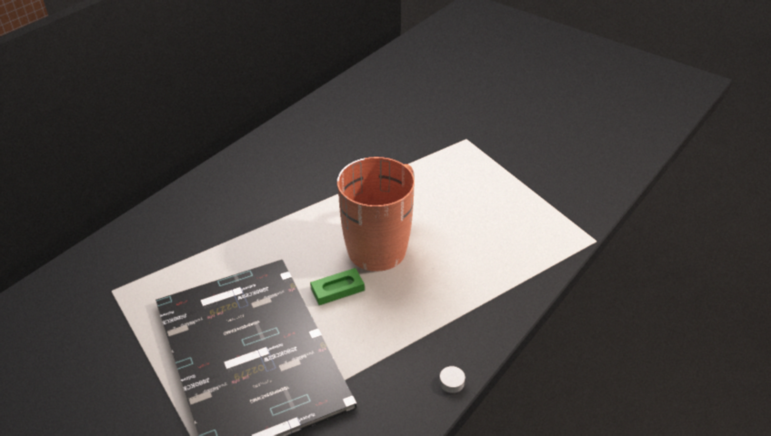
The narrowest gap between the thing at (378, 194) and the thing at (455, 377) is 17.0 cm.
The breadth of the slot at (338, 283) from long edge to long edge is 1.5 cm.
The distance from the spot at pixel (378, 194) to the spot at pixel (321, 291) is 15.3 cm.
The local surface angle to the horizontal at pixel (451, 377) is 0 degrees.
